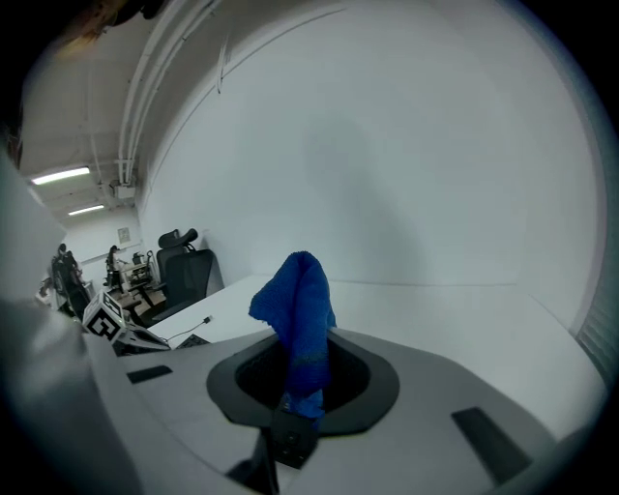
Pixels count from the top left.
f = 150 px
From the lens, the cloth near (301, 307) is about 10 cm away.
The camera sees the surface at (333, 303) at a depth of 42 cm.
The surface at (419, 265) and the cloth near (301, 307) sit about 46 cm from each other.
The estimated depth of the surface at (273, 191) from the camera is 59 cm.
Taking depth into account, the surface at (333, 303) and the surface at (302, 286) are 35 cm apart.
